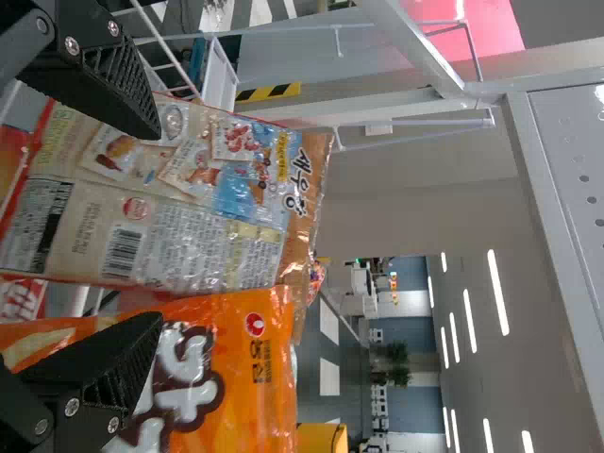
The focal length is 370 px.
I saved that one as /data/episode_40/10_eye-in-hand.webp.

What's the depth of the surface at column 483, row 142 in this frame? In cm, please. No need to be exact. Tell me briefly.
The depth is 147 centimetres.
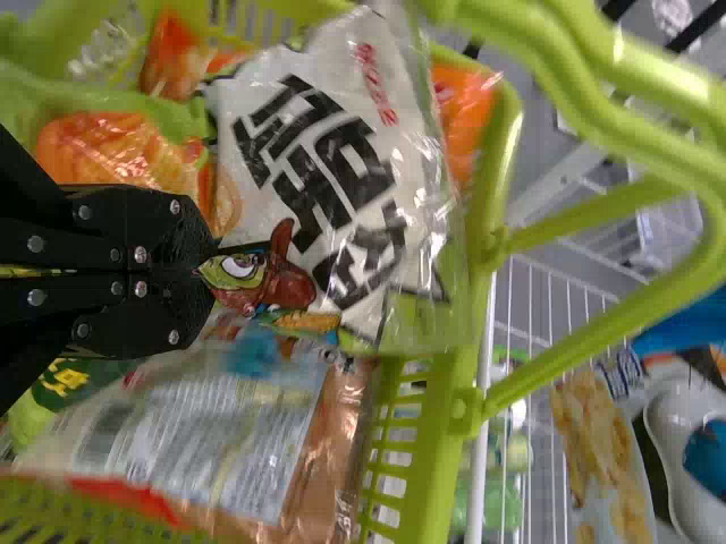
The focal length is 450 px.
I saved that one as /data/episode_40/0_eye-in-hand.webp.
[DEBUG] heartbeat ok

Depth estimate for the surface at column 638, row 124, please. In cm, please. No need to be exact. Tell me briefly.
It's 10 centimetres away.
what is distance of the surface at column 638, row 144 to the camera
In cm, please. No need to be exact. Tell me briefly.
Close to 10 centimetres.
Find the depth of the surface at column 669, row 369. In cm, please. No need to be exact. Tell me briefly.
I'd say 33 centimetres.
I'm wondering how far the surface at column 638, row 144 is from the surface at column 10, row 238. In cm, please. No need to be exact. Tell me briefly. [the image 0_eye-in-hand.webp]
14 centimetres or so.
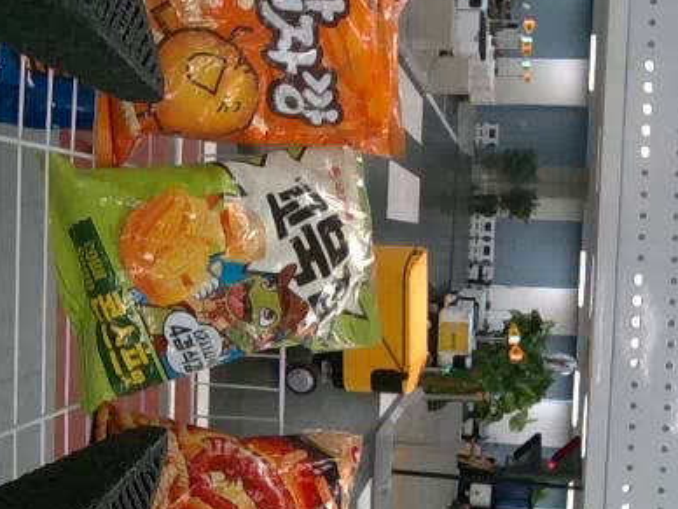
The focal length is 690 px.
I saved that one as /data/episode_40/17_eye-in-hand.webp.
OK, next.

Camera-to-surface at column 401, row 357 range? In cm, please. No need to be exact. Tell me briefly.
Its depth is about 346 centimetres.
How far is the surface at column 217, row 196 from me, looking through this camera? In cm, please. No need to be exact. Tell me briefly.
48 centimetres from the camera.
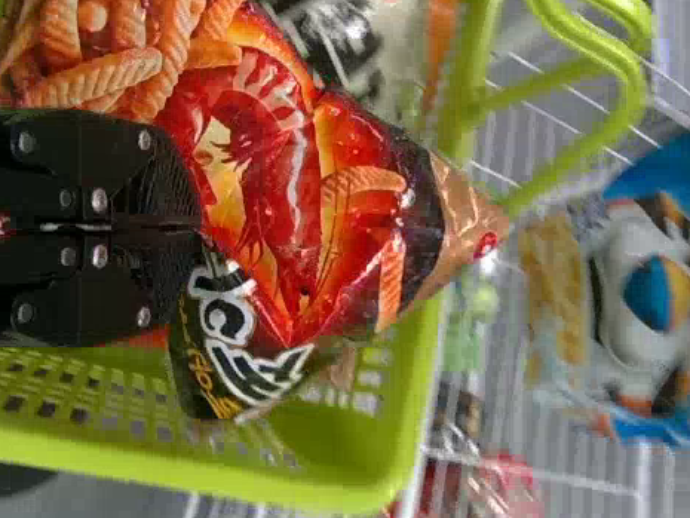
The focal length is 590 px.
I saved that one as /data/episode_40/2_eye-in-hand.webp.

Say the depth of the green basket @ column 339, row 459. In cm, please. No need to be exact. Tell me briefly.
About 30 centimetres from the camera.
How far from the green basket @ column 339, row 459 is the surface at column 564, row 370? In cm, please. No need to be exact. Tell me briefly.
~23 centimetres
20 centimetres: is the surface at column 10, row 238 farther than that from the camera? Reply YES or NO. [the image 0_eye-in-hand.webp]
NO
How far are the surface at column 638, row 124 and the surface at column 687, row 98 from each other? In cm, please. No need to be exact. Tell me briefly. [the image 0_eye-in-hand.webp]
About 2 centimetres, straight-line.
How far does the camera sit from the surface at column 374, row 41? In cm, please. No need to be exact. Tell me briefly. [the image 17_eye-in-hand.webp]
Close to 48 centimetres.
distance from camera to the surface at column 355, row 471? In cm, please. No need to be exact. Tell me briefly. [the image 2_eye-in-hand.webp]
Roughly 29 centimetres from the viewpoint.
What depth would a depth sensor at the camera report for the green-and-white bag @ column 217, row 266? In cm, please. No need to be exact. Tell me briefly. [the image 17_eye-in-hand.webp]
Estimated at 47 centimetres.
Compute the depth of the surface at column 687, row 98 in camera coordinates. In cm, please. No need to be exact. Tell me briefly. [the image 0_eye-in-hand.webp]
Roughly 10 centimetres from the viewpoint.
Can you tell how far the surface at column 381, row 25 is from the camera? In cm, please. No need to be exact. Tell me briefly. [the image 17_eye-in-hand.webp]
Estimated at 48 centimetres.
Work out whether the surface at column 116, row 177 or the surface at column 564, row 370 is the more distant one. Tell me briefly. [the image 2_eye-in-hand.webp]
My answer is the surface at column 564, row 370.
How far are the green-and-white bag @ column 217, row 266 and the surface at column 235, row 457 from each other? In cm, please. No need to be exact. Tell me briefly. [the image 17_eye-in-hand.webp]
approx 14 centimetres
